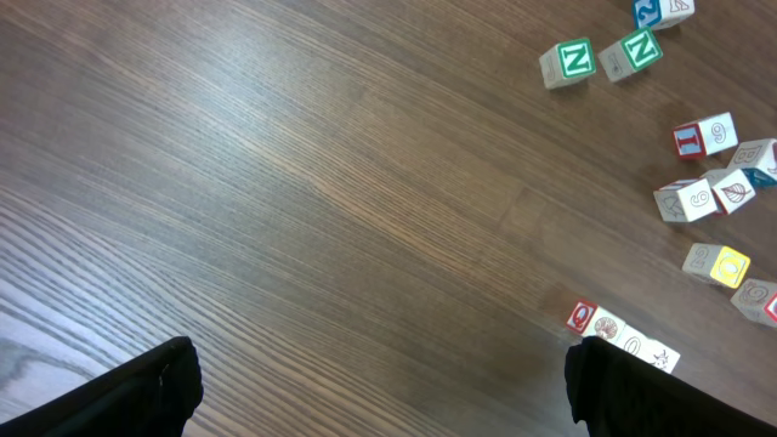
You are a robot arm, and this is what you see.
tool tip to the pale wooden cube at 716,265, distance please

37.5 cm

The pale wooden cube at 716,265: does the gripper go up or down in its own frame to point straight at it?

down

